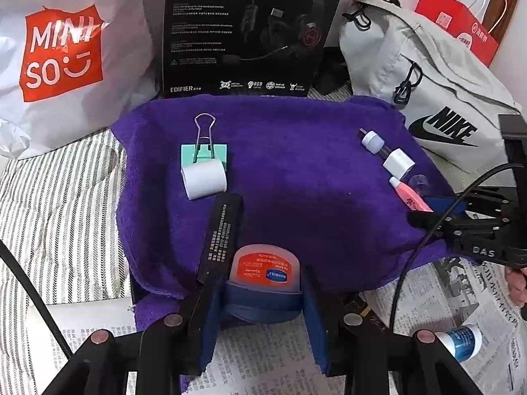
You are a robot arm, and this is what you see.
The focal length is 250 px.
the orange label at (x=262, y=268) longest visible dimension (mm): 25
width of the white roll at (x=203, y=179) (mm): 33
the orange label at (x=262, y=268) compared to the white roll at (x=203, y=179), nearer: orange label
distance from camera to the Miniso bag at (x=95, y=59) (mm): 149
